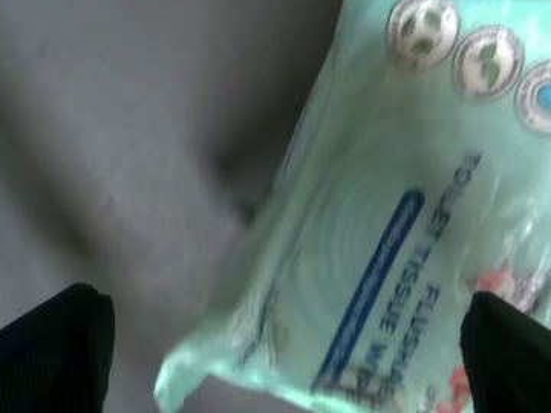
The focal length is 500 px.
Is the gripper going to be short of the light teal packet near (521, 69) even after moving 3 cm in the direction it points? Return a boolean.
false
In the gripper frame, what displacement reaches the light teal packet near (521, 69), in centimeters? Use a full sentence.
Measured from the fingertips in the tool frame, the light teal packet near (521, 69) lies 4.5 cm right, 4.3 cm up and 1.8 cm forward.
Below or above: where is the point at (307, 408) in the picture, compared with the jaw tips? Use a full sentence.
In the picture, the point at (307, 408) is below the jaw tips.
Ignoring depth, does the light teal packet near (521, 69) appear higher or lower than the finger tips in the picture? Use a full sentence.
In the picture, the light teal packet near (521, 69) appears higher than the finger tips.
